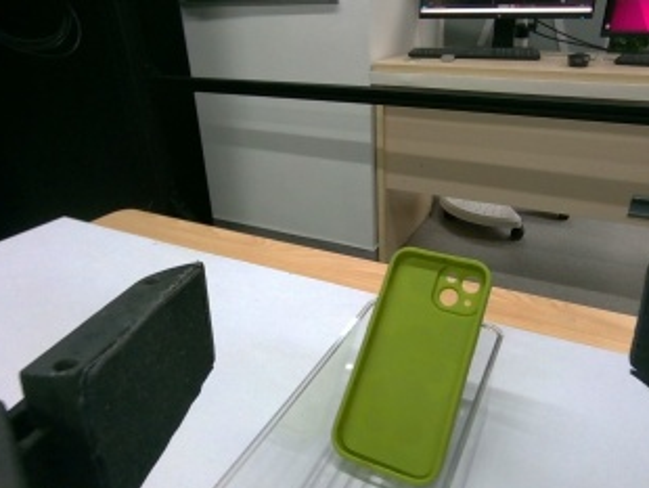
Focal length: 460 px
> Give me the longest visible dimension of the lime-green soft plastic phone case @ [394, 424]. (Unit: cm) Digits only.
15.2
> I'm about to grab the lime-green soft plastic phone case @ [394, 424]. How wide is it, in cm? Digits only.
7.5
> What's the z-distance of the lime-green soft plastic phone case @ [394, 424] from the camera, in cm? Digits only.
29.8
